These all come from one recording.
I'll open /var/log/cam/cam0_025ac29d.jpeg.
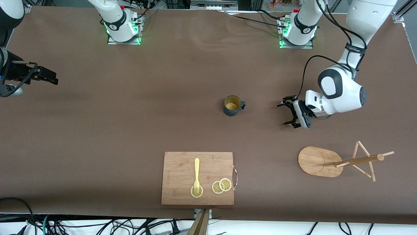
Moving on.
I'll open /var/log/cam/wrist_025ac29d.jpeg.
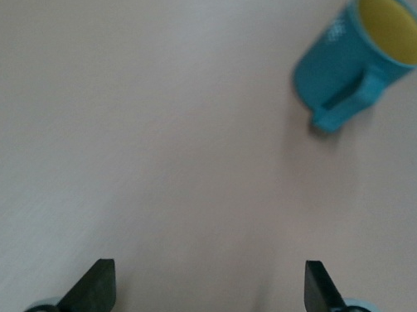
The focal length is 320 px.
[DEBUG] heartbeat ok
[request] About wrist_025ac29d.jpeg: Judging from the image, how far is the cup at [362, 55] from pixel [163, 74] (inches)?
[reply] 6.3
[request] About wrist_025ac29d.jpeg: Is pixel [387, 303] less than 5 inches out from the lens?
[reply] No.
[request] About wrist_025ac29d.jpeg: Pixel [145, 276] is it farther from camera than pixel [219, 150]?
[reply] No.
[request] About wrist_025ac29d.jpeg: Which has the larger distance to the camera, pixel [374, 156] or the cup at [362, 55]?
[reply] pixel [374, 156]
